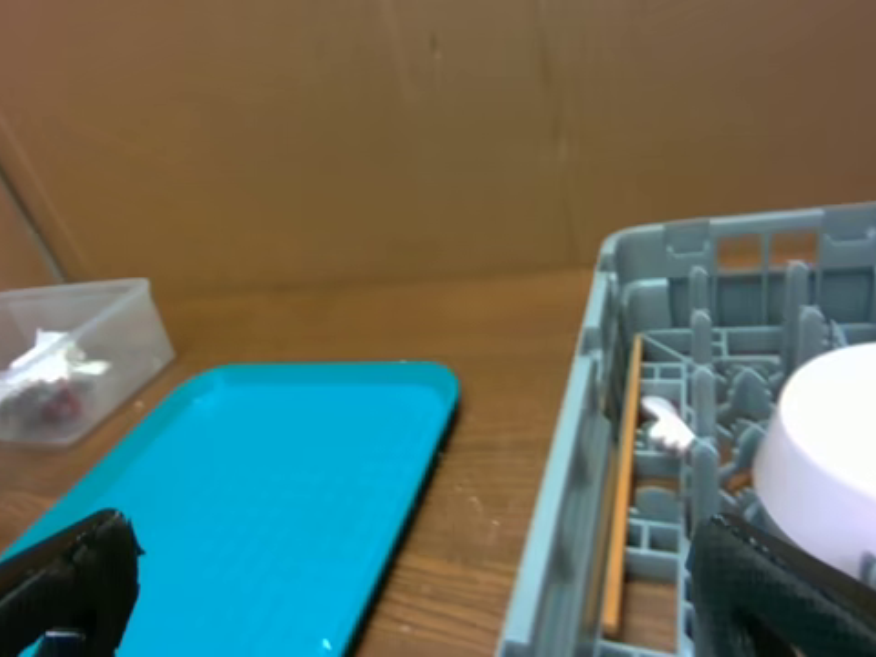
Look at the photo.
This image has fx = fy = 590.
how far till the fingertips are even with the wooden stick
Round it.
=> roughly 22 cm
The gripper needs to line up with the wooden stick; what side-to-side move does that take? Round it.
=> 12 cm right
